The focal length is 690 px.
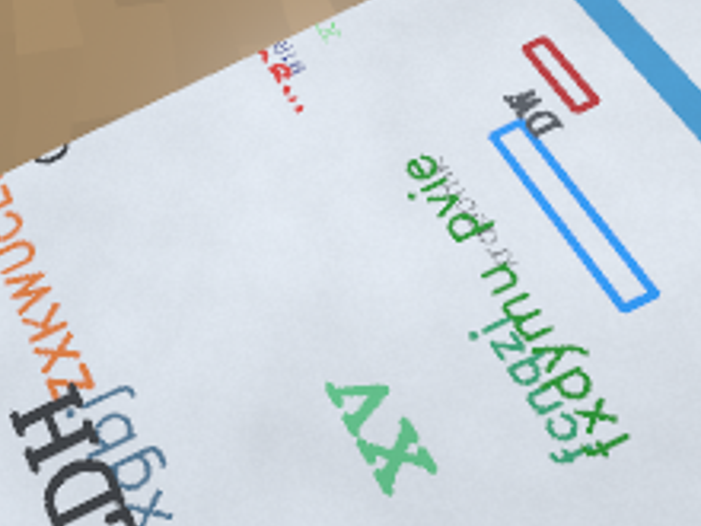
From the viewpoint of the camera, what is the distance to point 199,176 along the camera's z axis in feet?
0.434

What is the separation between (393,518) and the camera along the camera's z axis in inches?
4.35

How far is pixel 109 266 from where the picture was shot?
0.402 ft

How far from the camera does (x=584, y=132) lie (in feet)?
0.472

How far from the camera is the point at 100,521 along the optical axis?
0.104m

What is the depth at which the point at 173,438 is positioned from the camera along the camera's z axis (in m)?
0.111

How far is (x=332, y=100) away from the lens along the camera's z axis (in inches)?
5.59

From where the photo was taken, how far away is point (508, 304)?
12.8 centimetres

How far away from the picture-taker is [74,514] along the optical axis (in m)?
0.103
